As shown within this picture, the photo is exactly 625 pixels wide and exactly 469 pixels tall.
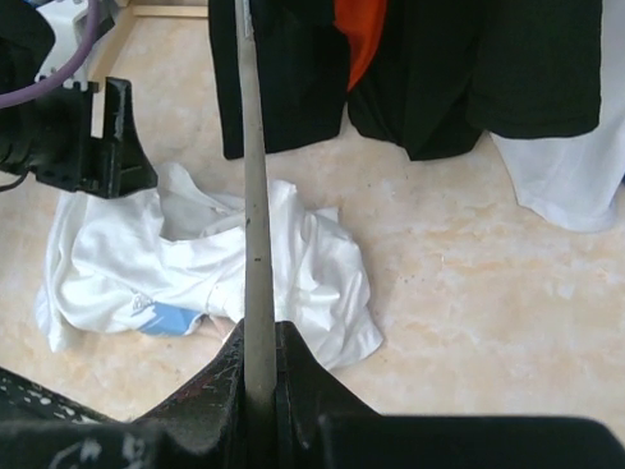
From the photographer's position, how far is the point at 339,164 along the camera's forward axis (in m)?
0.54

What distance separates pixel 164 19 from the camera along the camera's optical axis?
703mm

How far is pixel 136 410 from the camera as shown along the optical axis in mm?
480

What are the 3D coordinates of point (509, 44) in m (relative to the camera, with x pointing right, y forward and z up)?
(0.097, 0.256, 0.094)

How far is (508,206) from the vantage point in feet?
1.58

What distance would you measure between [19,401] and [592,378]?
1.815ft

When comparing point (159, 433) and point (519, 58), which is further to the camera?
point (519, 58)

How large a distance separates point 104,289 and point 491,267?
0.37 metres

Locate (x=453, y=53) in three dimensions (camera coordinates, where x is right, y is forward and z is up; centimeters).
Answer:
(10.8, 39.8, 14.0)

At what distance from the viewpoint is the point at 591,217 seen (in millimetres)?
444

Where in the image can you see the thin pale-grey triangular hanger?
[248, 136]

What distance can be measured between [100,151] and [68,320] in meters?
0.17

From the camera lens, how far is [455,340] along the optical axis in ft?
1.46

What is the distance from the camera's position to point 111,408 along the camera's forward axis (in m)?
0.49

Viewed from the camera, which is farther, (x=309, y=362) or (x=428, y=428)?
(x=309, y=362)

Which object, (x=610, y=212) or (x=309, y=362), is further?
(x=610, y=212)

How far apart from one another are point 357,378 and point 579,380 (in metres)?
0.18

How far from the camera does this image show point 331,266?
1.491ft
